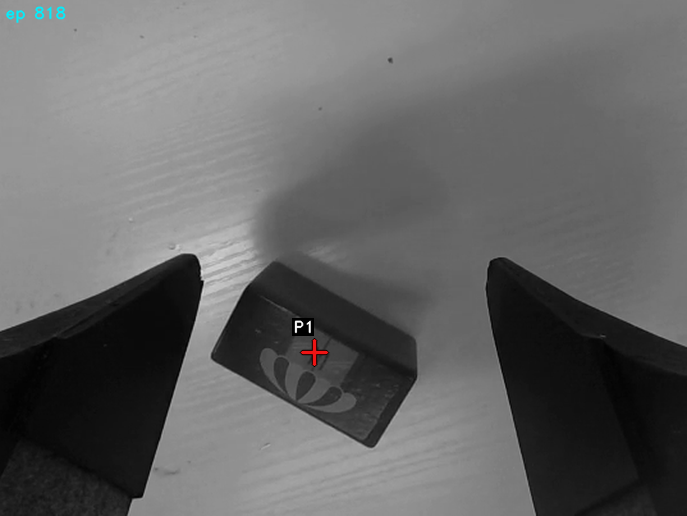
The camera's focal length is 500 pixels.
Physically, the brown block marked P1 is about six centimetres in length.
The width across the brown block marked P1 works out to four centimetres.
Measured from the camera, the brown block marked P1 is fifteen centimetres away.
